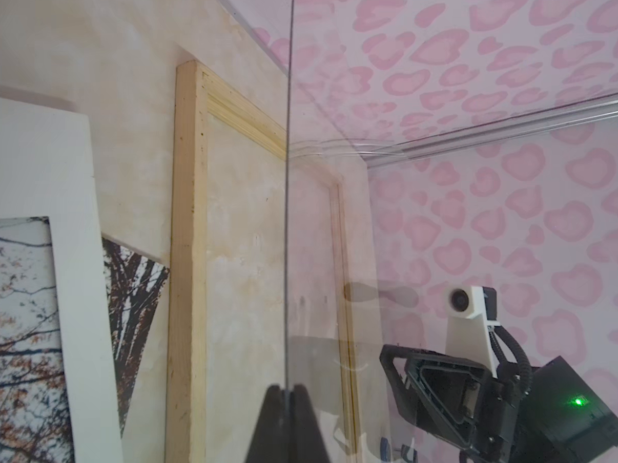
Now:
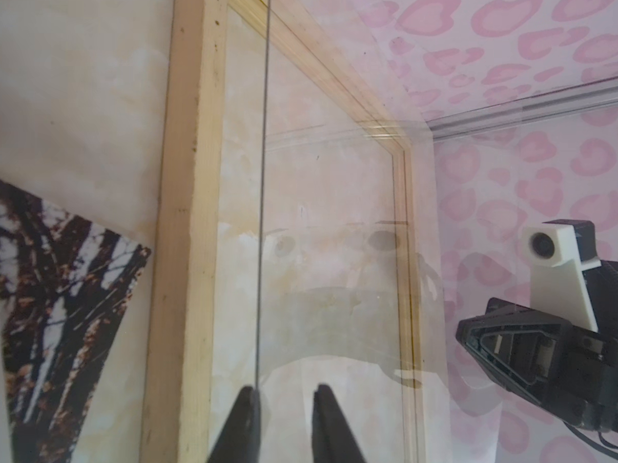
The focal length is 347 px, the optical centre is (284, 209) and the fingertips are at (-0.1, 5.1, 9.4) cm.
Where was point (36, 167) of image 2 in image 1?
[115, 229]
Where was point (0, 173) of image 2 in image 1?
[103, 235]
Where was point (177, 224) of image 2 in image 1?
[183, 253]
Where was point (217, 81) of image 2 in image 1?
[203, 168]
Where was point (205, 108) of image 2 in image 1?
[197, 187]
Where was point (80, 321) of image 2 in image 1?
[137, 309]
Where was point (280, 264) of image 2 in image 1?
[242, 275]
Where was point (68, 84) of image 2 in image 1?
[126, 181]
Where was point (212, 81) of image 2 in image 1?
[200, 169]
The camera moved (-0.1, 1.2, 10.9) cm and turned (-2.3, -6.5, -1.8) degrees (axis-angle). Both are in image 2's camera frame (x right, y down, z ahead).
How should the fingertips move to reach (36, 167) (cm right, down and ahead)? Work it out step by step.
Match in image 1: (115, 229)
Lens distortion: small
With the camera's turn undone = (115, 229) rotated by (2.3, 6.5, 1.8) degrees = (161, 210)
Parallax in x = 161 - 36 = 125 px
Pixels from centre = 161 - 284 = -123 px
Depth = (focal length * move right - pixels from centre * move ahead) / parallax = (347 * (-0.1) - (-123) * 10.9) / 125 = (-34.7 - (-1340.7)) / 125 = 1306 / 125 = 10.4 cm
Right of the camera = (x - centre x) * depth / focal length = (36 - 284) * 10.4 / 347 = -7.4 cm
Down from the camera = (y - centre y) * depth / focal length = (167 - 209) * 10.4 / 347 = -1.3 cm
From the fingertips = (right, down, depth) - fingertips = (-7.4, -1.3, 10.4) - (-0.1, 5.1, 9.4) = (-7.3, -6.4, 1.0) cm
If I closed now, would that point be between the fingertips? no
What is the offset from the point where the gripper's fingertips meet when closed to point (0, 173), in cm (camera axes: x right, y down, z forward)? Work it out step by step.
Match in image 1: (103, 235)
Lens distortion: small
With the camera's turn undone = (103, 235) rotated by (2.3, 6.5, 1.8) degrees = (150, 215)
Parallax in x = 150 - 0 = 150 px
Pixels from centre = 150 - 284 = -134 px
Depth = (focal length * move right - pixels from centre * move ahead) / parallax = (347 * (-0.1) - (-134) * 10.9) / 150 = (-34.7 - (-1460.6)) / 150 = 1425.9 / 150 = 9.5 cm
Right of the camera = (x - centre x) * depth / focal length = (0 - 284) * 9.5 / 347 = -7.8 cm
Down from the camera = (y - centre y) * depth / focal length = (173 - 209) * 9.5 / 347 = -1.0 cm
From the fingertips = (right, down, depth) - fingertips = (-7.8, -1.0, 9.5) - (-0.1, 5.1, 9.4) = (-7.7, -6.1, 0.1) cm
If I closed now, would that point be between the fingertips? no
